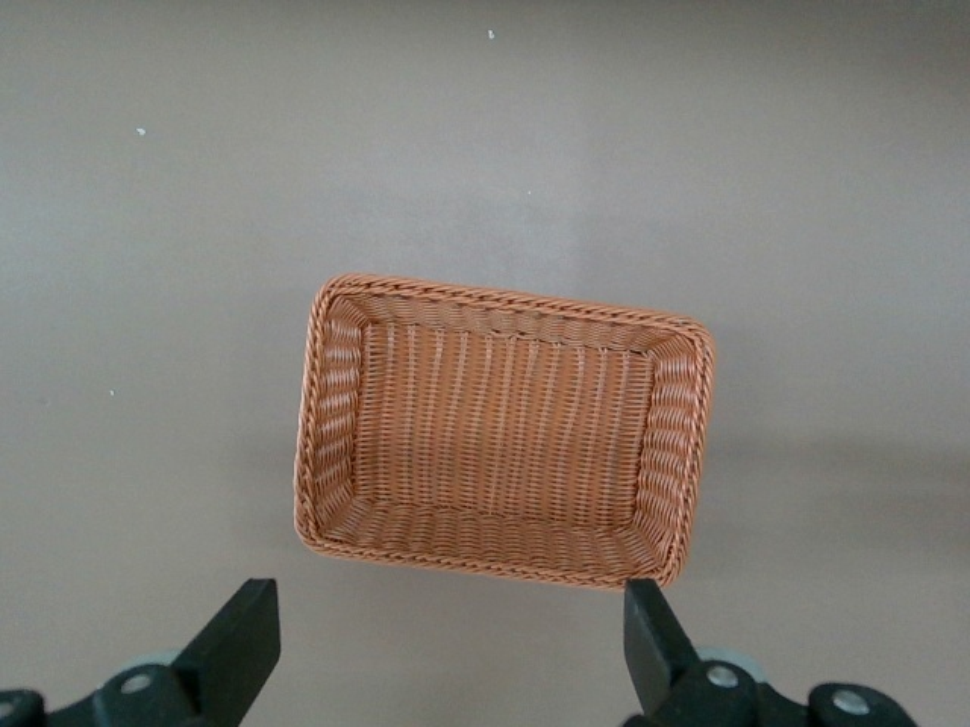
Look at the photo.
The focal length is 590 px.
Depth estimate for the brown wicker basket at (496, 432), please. around 558 mm
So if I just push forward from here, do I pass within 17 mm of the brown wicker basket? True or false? false
